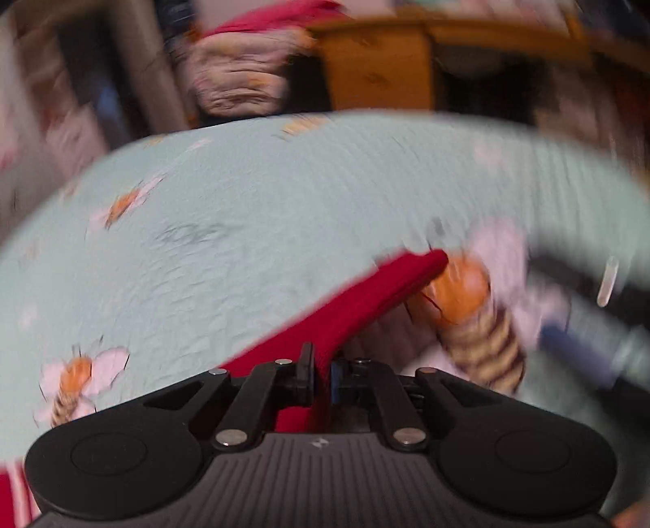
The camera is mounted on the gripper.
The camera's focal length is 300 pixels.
[request] How far is it from the point at x=456, y=302 over to the point at x=203, y=302?
Options: 29.7 cm | 20.8 cm
[reply] 20.8 cm
[request] Compared with the point at x=425, y=91, is the point at x=184, y=204 closer to the camera?
Options: Yes | No
[reply] Yes
[request] What's the depth to the point at x=456, y=302?
Options: 19.4 cm | 4.1 cm | 8.9 cm
[reply] 19.4 cm
[request] How much is the distance from the point at x=540, y=180 to the point at x=339, y=80?
Options: 283.2 cm | 61.1 cm | 169.8 cm | 101.9 cm
[reply] 101.9 cm
